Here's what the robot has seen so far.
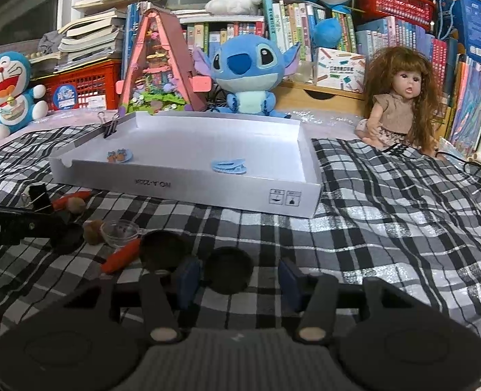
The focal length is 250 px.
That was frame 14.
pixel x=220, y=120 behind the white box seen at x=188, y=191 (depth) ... 18.3 cm
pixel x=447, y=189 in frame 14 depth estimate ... 28.3 cm
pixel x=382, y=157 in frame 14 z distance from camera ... 34.5 cm
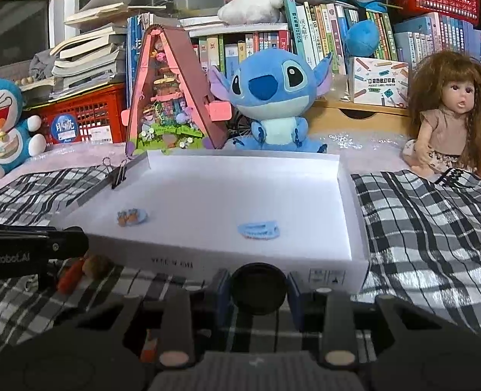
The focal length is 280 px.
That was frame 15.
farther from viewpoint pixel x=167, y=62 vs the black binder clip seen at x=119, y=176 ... pixel x=167, y=62
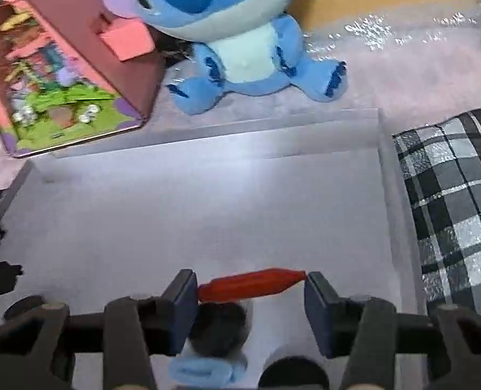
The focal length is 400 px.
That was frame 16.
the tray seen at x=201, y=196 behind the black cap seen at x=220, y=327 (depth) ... 8.1 cm
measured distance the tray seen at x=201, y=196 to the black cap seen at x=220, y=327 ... 10.6 cm
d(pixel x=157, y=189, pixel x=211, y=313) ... 11.7 cm
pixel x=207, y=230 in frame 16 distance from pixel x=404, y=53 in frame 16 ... 24.9 cm
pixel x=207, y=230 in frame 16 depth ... 25.5 cm
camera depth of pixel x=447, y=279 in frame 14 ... 15.2 cm
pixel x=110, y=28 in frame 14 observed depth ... 46.3 cm
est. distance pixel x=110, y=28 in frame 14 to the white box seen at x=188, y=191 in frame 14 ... 54.1 cm
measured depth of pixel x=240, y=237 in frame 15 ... 27.2 cm
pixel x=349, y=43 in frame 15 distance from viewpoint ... 47.9 cm
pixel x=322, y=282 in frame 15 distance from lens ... 19.7 cm
